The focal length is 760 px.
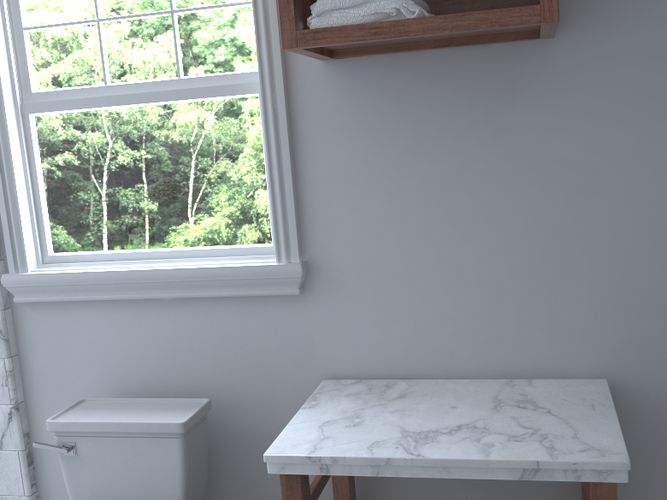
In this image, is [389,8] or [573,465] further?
[389,8]

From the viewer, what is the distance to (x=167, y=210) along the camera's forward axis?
1434 cm

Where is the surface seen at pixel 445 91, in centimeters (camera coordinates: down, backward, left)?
(-44, -209, -31)

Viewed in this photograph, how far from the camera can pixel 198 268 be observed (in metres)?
2.32

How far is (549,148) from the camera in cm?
205

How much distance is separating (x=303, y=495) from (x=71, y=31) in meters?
14.2

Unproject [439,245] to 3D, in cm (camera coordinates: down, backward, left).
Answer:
(-1, -217, -30)

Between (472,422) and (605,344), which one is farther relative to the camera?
(605,344)

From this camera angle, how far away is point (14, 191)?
8.10ft

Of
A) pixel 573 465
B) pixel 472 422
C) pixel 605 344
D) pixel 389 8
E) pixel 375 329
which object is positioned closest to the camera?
pixel 573 465

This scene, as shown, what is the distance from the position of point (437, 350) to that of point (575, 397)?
0.43 metres

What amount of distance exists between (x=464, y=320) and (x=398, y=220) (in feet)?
1.14

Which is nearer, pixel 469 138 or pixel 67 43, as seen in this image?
pixel 469 138

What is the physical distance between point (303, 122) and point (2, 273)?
1138 mm

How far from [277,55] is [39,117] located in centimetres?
1321

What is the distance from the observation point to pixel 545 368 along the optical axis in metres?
2.15

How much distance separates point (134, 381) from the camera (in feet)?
8.19

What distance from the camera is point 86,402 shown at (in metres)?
2.43

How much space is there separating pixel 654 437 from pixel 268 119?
4.69 feet

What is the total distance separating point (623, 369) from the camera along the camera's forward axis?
2.10m

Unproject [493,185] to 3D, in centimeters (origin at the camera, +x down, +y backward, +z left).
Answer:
(-18, -210, -45)

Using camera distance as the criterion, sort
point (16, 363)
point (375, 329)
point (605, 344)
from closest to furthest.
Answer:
point (605, 344) → point (375, 329) → point (16, 363)

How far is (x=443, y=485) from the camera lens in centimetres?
229
